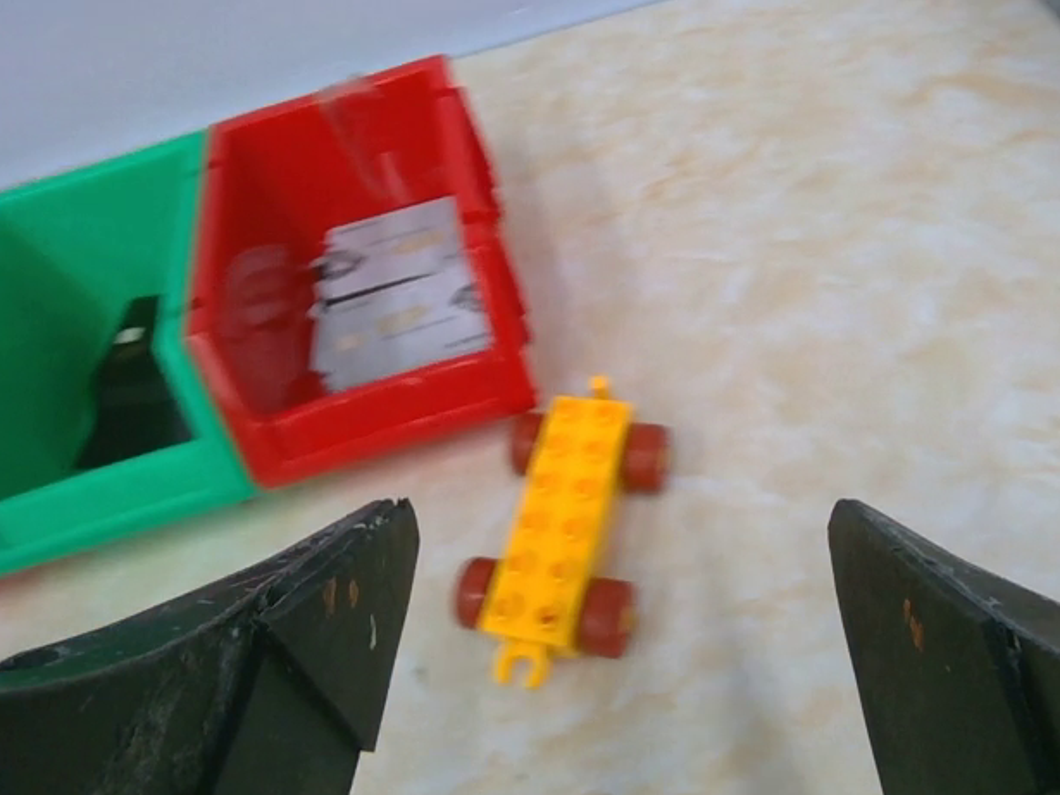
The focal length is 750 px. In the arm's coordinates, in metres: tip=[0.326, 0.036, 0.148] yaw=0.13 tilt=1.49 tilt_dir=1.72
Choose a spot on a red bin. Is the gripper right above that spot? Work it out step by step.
Red bin: pixel (299, 176)
Going straight down, the gripper lands at: (700, 695)
Error right in the picture ≈ -0.184 m
Error up in the picture ≈ 0.249 m
Picture right, in the arm's axes = (cos(yaw), sin(yaw)) = (cos(0.13), sin(0.13)) = (0.992, 0.130)
Picture up, in the arm's axes = (-sin(yaw), cos(yaw)) = (-0.130, 0.992)
Move = error right × picture right + error up × picture up = -0.184 × (0.992, 0.130) + 0.249 × (-0.130, 0.992) = (-0.215, 0.223) m
Target = tip + move = (0.326, 0.036) + (-0.215, 0.223) = (0.111, 0.259) m
Distance to move = √((-0.215)² + 0.223²) = 0.310 m
Lined up (within 0.02 m)? 0.310 ≥ 0.02, so no
